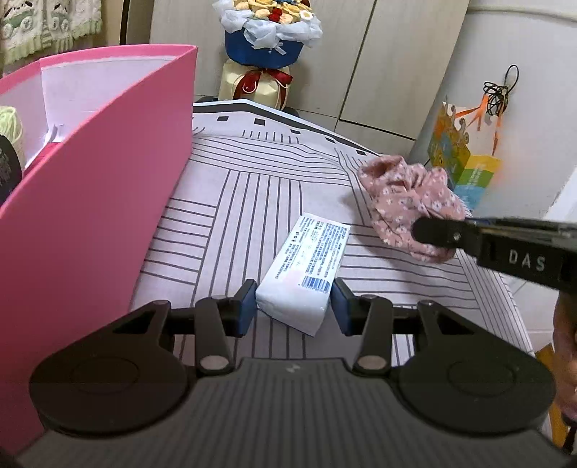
Q1. The tissue pack near (307, 266) and point (125, 409): distance (inches)? Digits only.
A1. 5.2

Q2. What is the direct line distance between point (223, 251) and the tablecloth near (252, 202) (inches)? Digits only.
A2. 2.4

Q3. Distance of the tablecloth near (252, 202) from the lens (inches)? Digits only.
A3. 9.3

Q4. What is the depth value of point (458, 118) (inches)? Digits only.
A4. 22.2

Q5. Tell me how far into the scene point (501, 233) sits, measured from the camera. Measure in inches. Digits only.
A5. 4.0

Q6. Find the distance between the tissue pack near (307, 266) and the camera. Measure in inches. Digits only.
A6. 6.3

Q7. At what distance from the camera does point (451, 123) appear (inches)? Digits only.
A7. 23.5

